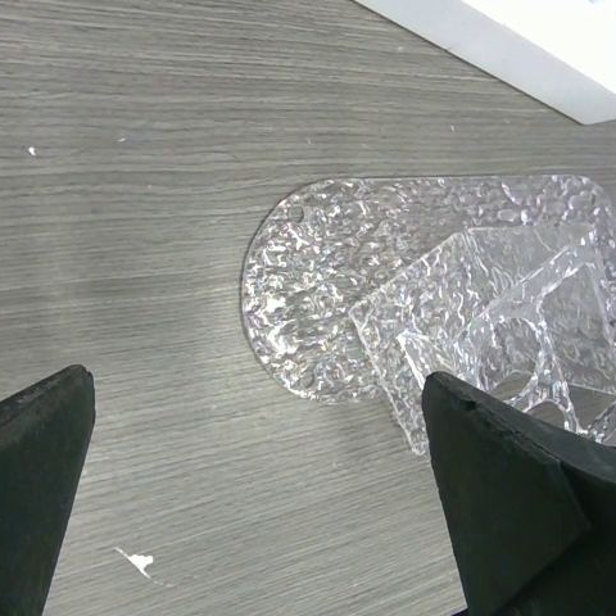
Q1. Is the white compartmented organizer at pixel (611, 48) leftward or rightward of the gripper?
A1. From what I can see, right.

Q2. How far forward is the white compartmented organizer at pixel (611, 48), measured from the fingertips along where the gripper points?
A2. The white compartmented organizer at pixel (611, 48) is 0.272 meters ahead.

